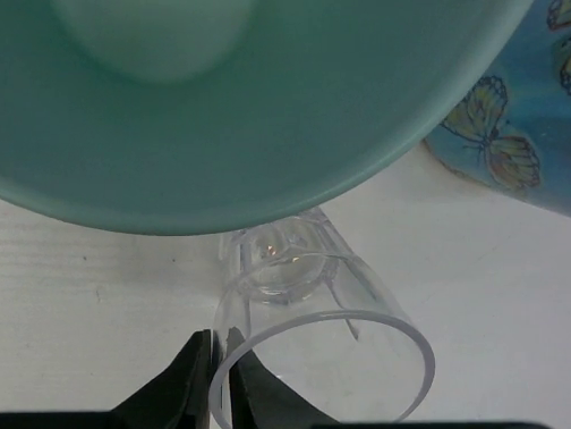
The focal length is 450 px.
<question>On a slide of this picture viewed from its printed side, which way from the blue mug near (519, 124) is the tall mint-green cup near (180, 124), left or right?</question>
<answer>Left.</answer>
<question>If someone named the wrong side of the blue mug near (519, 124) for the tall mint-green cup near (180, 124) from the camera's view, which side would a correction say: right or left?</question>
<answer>Left.</answer>
